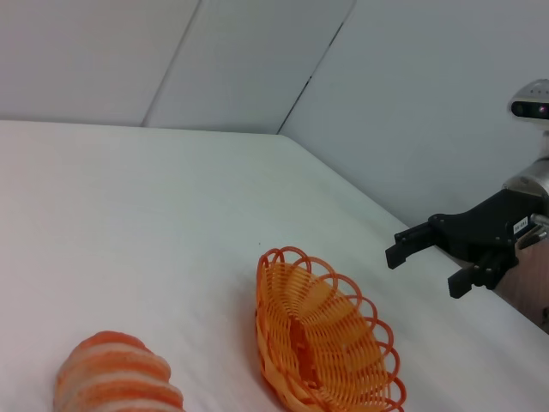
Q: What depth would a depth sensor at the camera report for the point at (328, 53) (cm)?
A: 97.0
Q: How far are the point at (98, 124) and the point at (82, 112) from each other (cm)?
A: 3.4
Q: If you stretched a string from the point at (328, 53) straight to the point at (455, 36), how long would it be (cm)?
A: 22.6
